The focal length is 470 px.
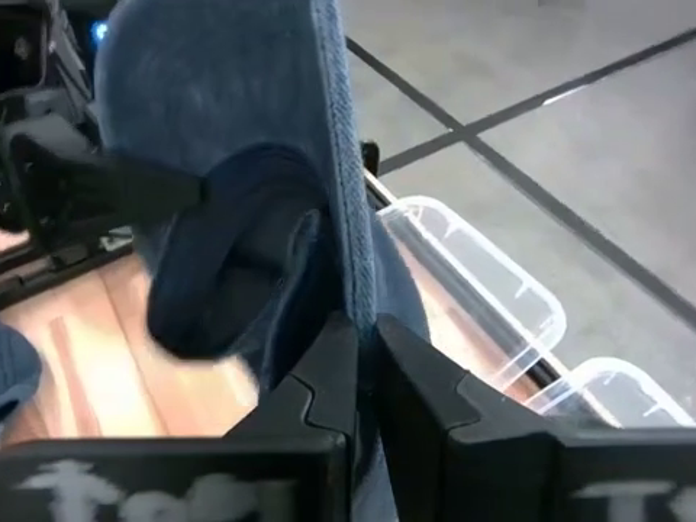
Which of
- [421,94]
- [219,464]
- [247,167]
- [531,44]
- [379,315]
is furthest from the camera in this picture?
[531,44]

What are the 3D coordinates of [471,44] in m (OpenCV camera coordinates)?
(0.659, -1.159, 2.532)

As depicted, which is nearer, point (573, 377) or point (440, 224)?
point (573, 377)

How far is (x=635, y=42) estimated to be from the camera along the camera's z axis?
2.58 metres

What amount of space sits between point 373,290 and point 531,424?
0.04 m

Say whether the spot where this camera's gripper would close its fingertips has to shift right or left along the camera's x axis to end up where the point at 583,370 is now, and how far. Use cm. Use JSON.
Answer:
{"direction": "right", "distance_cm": 17.3}

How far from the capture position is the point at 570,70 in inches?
94.35

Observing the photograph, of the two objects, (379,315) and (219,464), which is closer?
(219,464)

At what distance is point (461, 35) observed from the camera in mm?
2582

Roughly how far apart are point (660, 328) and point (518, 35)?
5.960ft

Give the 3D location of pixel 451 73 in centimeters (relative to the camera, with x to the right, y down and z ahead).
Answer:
(51.1, -93.2, 235.2)

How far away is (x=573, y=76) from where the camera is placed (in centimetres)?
236.9

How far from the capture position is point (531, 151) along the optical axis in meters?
2.00

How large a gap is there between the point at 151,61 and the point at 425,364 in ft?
0.47

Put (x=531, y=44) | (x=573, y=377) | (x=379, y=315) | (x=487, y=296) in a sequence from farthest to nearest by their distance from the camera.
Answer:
1. (x=531, y=44)
2. (x=487, y=296)
3. (x=573, y=377)
4. (x=379, y=315)

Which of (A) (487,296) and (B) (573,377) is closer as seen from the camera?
(B) (573,377)

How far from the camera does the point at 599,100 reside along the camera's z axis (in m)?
2.24

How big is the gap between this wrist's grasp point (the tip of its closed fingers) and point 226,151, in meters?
0.09

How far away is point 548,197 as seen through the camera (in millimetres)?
1835

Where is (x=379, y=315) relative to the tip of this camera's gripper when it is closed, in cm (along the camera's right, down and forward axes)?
(0.1, -0.6, -0.7)

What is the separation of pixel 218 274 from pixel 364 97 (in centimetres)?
216.2

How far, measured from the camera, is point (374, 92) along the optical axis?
7.334ft

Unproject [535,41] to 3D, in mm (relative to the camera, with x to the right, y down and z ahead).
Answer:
(1011, -1187, 2570)

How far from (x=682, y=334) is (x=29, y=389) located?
5.569ft

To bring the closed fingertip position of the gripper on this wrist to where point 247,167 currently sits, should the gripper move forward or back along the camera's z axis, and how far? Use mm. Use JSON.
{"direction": "forward", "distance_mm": 53}

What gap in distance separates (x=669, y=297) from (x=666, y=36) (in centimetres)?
185.5

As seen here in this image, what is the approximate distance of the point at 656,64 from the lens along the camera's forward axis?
244.4cm
